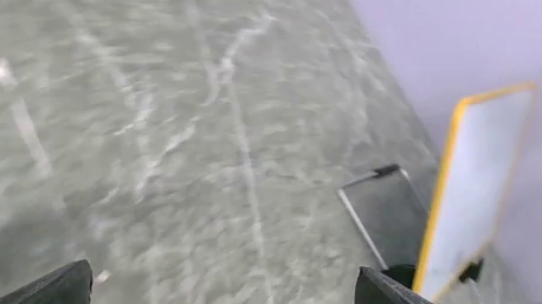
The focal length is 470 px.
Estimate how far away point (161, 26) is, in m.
0.446
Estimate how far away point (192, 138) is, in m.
0.405
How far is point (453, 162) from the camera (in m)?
0.376
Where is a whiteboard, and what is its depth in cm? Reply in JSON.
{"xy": [484, 140], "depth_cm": 42.8}
